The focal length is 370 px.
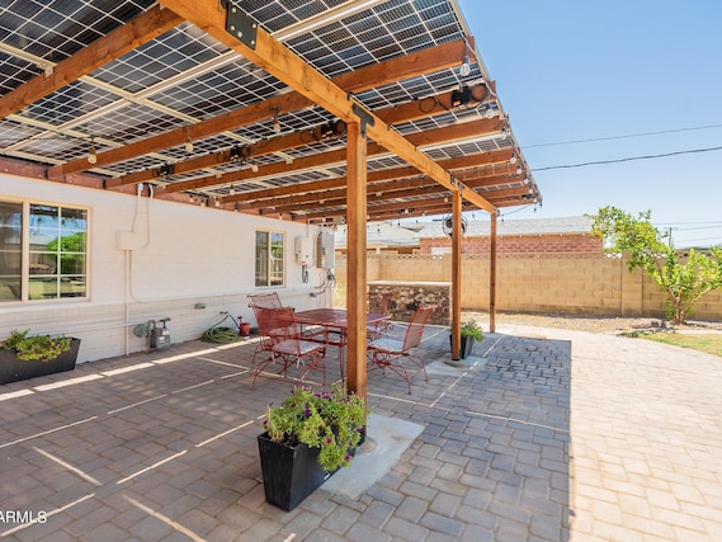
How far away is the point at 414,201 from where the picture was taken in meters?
7.45

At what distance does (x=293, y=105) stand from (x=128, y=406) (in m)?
3.26

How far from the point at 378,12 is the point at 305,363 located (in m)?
4.44

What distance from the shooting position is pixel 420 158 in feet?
13.5

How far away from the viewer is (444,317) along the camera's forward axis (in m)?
8.78

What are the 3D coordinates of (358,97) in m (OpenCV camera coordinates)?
(-0.02, -1.39, 2.97)

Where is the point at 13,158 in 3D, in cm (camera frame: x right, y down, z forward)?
(-429, -139, 460)

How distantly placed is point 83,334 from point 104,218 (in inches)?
67.4

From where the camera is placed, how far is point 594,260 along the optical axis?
9.91 meters

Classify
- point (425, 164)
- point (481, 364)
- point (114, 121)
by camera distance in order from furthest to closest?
point (481, 364)
point (425, 164)
point (114, 121)

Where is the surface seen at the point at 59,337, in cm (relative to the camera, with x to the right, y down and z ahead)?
(-400, 87, 494)

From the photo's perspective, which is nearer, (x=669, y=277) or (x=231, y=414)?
(x=231, y=414)

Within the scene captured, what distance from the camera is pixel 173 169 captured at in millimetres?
4957

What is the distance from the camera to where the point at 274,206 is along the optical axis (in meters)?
7.80

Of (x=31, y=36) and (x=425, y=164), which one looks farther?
(x=425, y=164)

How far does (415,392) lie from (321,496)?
2.09 m

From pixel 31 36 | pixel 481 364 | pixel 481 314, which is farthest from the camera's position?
pixel 481 314

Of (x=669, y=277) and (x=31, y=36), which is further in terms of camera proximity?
(x=669, y=277)

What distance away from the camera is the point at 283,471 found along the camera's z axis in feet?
6.82

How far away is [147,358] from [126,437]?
9.33ft

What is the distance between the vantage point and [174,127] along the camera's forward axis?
3651mm

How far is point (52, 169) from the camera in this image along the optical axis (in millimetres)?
4952

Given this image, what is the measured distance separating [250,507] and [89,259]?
16.1ft
